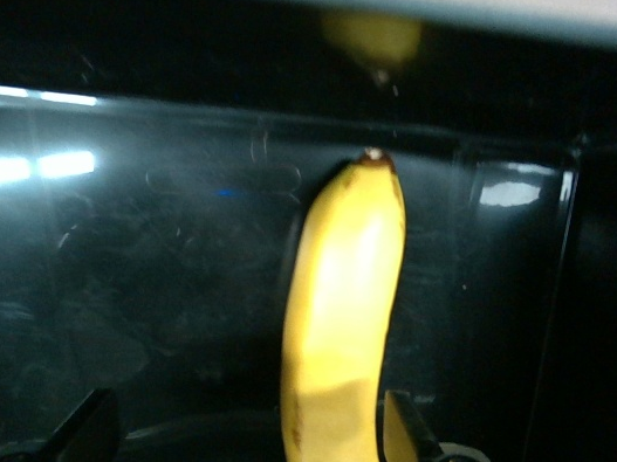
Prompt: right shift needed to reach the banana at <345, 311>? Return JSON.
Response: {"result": true}

